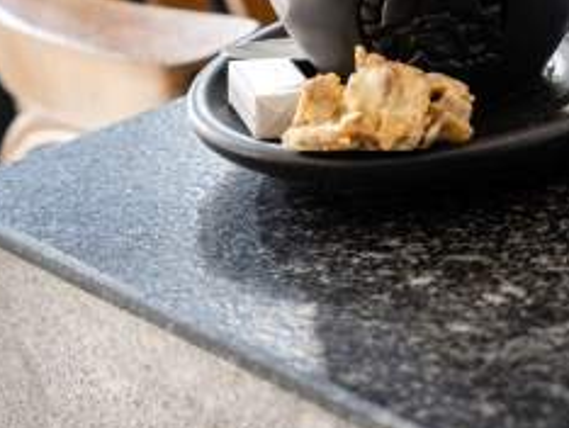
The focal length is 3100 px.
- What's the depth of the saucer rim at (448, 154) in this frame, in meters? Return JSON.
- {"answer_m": 0.914}
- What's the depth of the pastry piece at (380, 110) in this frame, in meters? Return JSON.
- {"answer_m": 0.922}
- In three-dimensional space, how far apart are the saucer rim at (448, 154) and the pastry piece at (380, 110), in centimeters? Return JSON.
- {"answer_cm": 2.5}
